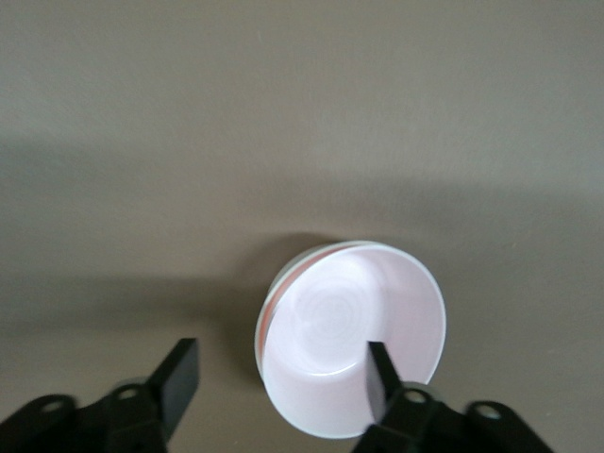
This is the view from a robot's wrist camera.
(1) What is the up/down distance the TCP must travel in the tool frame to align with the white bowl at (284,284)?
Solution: Offset is 2.7 cm up.
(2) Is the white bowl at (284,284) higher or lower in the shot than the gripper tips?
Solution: In the shot, the white bowl at (284,284) appears higher than the gripper tips.
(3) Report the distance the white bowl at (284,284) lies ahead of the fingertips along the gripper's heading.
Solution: I'd say 5.1 cm.
